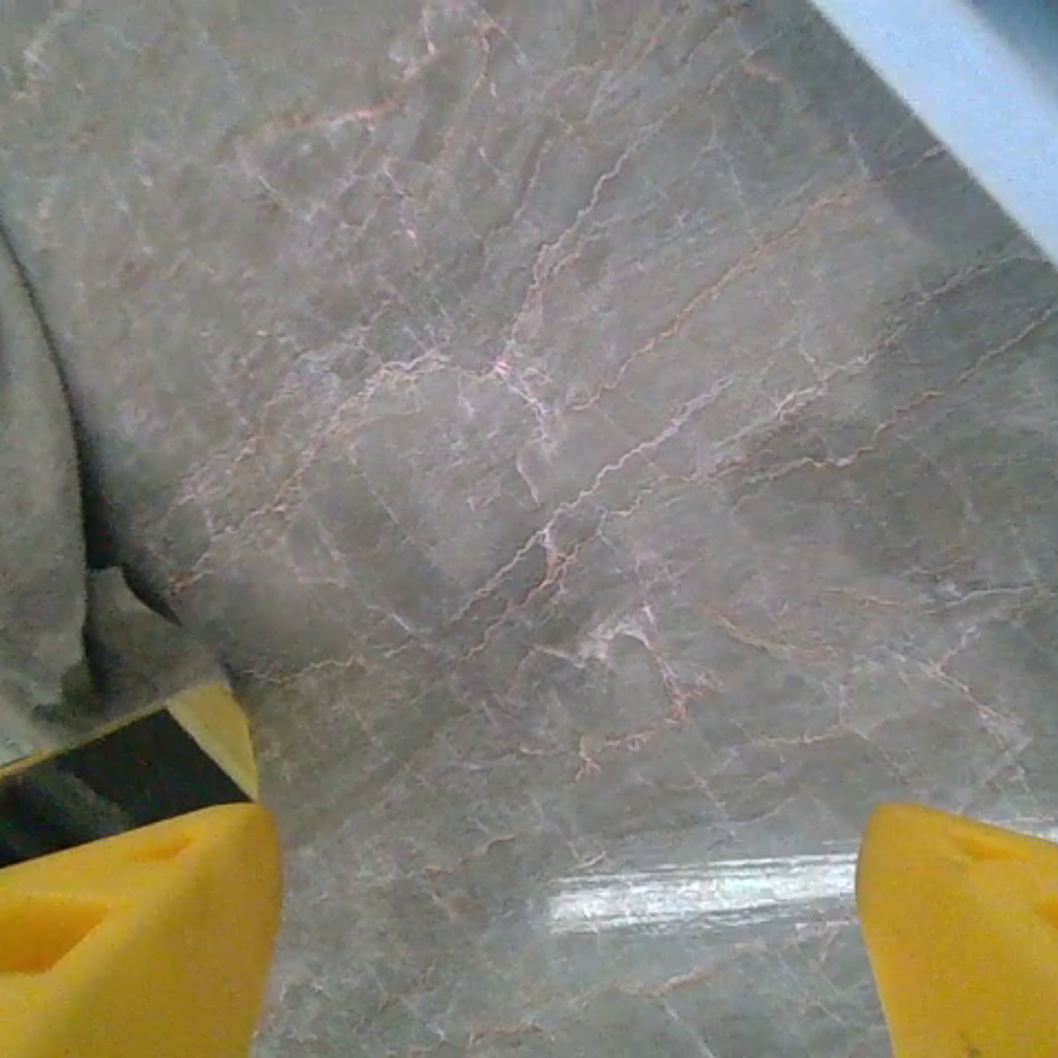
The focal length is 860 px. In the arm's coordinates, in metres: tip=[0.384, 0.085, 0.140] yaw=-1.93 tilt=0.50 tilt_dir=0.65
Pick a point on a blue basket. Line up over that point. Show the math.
Blue basket: at (1043, 199)
Going straight down, the gripper lands at: (788, 582)
Error right in the image ≈ 0.042 m
Error up in the image ≈ 0.069 m
Image right, in the arm's axes = (cos(yaw), sin(yaw)) = (cos(-1.93), sin(-1.93)) = (-0.352, -0.936)
Image up, in the arm's axes = (-sin(yaw), cos(yaw)) = (0.936, -0.352)
Move = error right × image right + error up × image up = 0.042 × (-0.352, -0.936) + 0.069 × (0.936, -0.352) = (0.050, -0.064) m
Goal = tip + move = (0.384, 0.085) + (0.050, -0.064) = (0.434, 0.021) m
Length of the move = √(0.050² + (-0.064)²) = 0.081 m
Lined up to begin with (within 0.02 m)? 0.081 ≥ 0.02, so no
